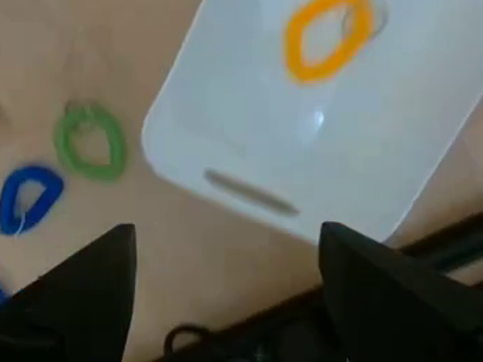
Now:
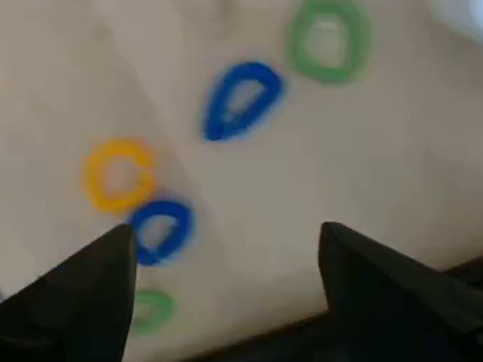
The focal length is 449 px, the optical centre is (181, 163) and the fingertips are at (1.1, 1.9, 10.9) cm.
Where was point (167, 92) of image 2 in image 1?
out of view
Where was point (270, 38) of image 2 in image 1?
[46, 144]
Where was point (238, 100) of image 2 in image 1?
[25, 199]
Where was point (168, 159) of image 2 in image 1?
out of view
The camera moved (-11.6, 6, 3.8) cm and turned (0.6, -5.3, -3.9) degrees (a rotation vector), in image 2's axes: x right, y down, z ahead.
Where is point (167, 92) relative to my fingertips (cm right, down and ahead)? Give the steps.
Same point in image 1: out of view, so can't triangulate
Estimated depth ≈ 28.7 cm
Right of the camera = (x − centre x) × depth / focal length = (167 − 181) × 28.7 / 449 = -0.9 cm
Down from the camera = (y − centre y) × depth / focal length = (92 − 163) × 28.7 / 449 = -4.5 cm
From the fingertips = (right, down, depth) − fingertips = (-0.9, -4.5, 28.7) − (1.1, 1.9, 10.9) = (-2.0, -6.4, 17.8) cm
Would the fingertips close on that exact spot? no
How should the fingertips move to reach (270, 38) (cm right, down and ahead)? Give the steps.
Same point in image 1: (46, 144)
Lens distortion: small
With the camera's turn undone = (46, 144) rotated by (-0.6, 5.3, 3.9) degrees = (92, 142)
Parallax in x = 92 − 270 = -178 px
Pixels from centre = 92 − 181 = -89 px
Depth = (focal length × move right − pixels from centre × move ahead) / parallax = (449 × (-11.6) − (-89) × 3.8) / (-178) = (-5208.4 − (-338.2)) / (-178) = -4870.2 / (-178) = 27.4 cm
Right of the camera = (x − centre x) × depth / focal length = (270 − 181) × 27.4 / 449 = 5.4 cm
Down from the camera = (y − centre y) × depth / focal length = (38 − 163) × 27.4 / 449 = -7.6 cm
From the fingertips = (right, down, depth) − fingertips = (5.4, -7.6, 27.4) − (1.1, 1.9, 10.9) = (4.3, -9.5, 16.5) cm
Would the fingertips close on that exact spot? no
